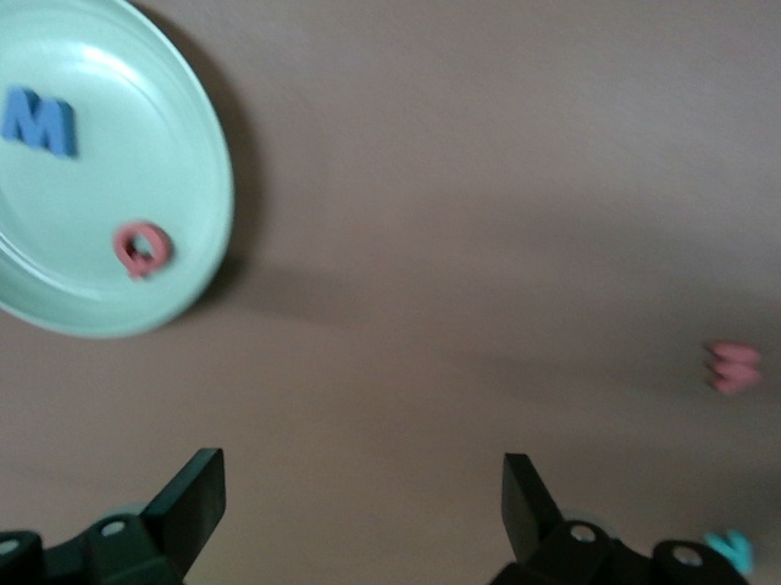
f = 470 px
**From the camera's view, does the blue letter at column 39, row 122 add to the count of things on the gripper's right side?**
no

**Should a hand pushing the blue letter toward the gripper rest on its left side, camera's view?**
yes

